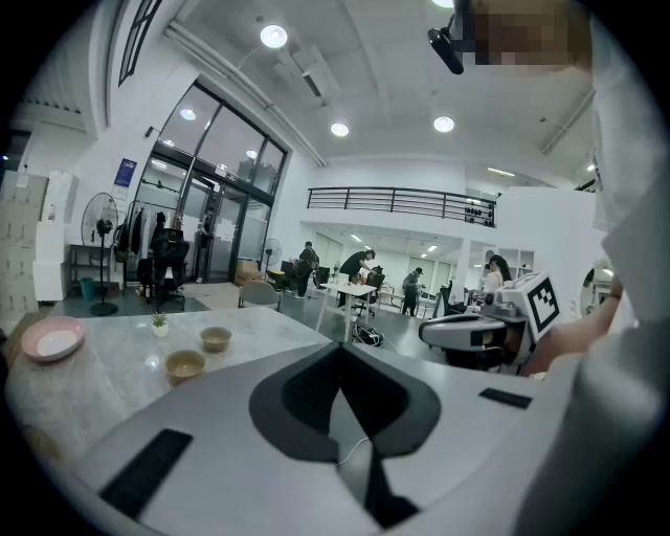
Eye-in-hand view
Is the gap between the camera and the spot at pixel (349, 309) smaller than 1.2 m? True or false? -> False.
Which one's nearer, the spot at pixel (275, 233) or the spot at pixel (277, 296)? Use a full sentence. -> In the depth comparison of the spot at pixel (275, 233) and the spot at pixel (277, 296), the closer one is the spot at pixel (277, 296).
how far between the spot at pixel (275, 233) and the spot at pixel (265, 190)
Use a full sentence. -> A string stretched from the spot at pixel (275, 233) to the spot at pixel (265, 190) would measure 1.42 m.
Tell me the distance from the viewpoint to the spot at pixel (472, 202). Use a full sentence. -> In this image, the depth of the spot at pixel (472, 202) is roughly 3.33 m.
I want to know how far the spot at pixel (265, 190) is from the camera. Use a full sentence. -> From the lens, the spot at pixel (265, 190) is about 4.31 m away.
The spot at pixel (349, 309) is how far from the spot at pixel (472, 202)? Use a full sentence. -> The spot at pixel (472, 202) and the spot at pixel (349, 309) are 4.37 m apart.
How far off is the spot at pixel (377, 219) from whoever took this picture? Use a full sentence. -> The distance from the camera to the spot at pixel (377, 219) comes out to 4.51 m.
